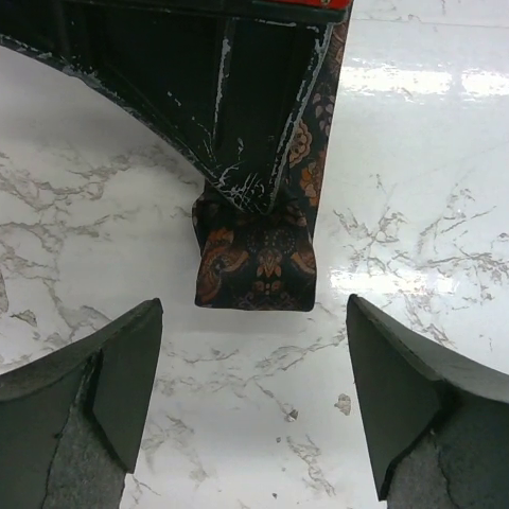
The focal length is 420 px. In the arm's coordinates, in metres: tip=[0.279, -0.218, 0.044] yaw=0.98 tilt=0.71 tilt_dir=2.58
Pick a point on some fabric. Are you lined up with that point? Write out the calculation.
Fabric: at (259, 267)
Where the gripper would land if lowered straight down: (252, 306)
Offset right in the image ≈ 0.002 m
Offset up in the image ≈ 0.015 m
Image right, in the arm's axes = (cos(yaw), sin(yaw)) = (cos(0.98), sin(0.98)) = (0.557, 0.830)
Image up, in the arm's axes = (-sin(yaw), cos(yaw)) = (-0.830, 0.557)
Move = offset right × image right + offset up × image up = 0.002 × (0.557, 0.830) + 0.015 × (-0.830, 0.557) = (-0.011, 0.010) m
New position = tip + move = (0.279, -0.218) + (-0.011, 0.010) = (0.268, -0.208) m
Length of the move = √((-0.011)² + 0.010²) = 0.015 m
Lined up (within 0.02 m)? 0.015 < 0.02, so yes
